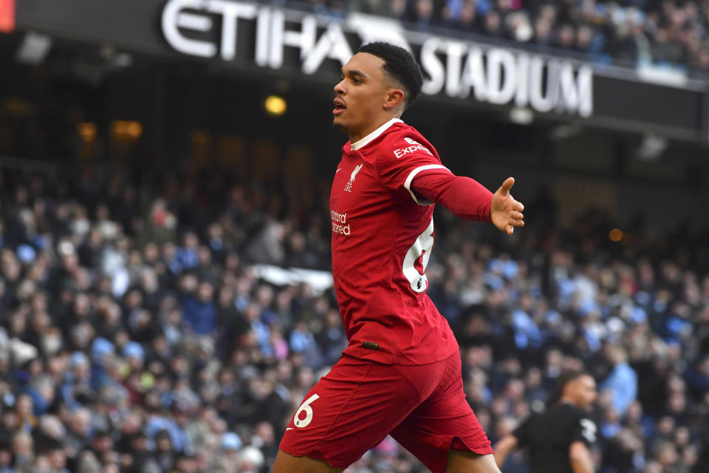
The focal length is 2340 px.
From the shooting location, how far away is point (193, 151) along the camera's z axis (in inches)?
1684

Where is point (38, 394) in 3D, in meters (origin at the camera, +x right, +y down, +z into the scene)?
(-3.00, 1.49, 22.20)

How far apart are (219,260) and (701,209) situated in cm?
2193

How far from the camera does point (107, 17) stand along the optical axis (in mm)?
32281

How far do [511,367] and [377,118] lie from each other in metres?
22.0

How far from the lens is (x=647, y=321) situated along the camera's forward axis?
124 ft

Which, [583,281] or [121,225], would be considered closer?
[121,225]

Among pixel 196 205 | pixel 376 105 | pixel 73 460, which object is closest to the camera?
pixel 376 105

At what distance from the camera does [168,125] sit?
42.0 metres

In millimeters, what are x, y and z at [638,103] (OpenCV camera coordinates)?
(4845, -2262, 40000)

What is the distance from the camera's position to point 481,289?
35.3 m

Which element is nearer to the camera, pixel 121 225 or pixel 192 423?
pixel 192 423

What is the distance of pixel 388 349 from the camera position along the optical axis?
8.93 m

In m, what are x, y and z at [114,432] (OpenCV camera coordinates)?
(-2.30, 1.89, 22.55)

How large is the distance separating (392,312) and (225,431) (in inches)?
631

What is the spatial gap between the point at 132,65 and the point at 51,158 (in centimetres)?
237

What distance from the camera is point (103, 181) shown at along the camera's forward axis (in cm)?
3384

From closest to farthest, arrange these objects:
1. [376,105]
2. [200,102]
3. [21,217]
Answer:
1. [376,105]
2. [21,217]
3. [200,102]

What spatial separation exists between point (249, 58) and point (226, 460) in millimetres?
12315

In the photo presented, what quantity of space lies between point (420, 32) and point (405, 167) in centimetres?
2769

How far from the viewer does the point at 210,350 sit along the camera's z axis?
27.2 meters

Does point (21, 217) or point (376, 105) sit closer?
point (376, 105)

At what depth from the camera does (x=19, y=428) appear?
68.7 feet
